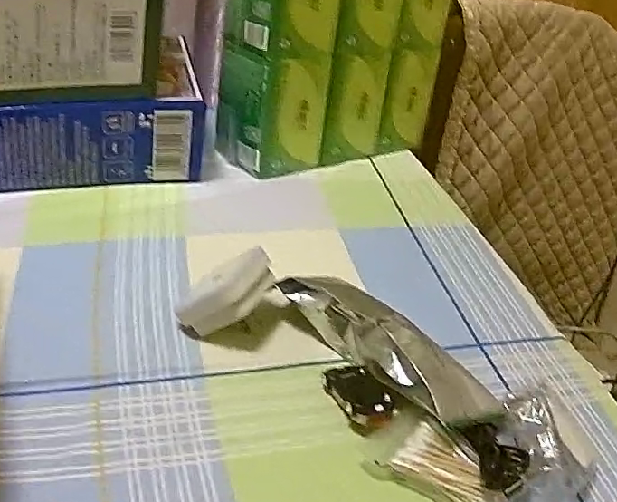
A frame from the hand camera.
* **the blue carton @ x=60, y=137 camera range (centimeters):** 60.9
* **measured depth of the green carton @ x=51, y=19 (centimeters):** 54.5
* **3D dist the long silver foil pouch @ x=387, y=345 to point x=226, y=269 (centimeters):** 13.3
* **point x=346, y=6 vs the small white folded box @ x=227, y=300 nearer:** small white folded box @ x=227, y=300
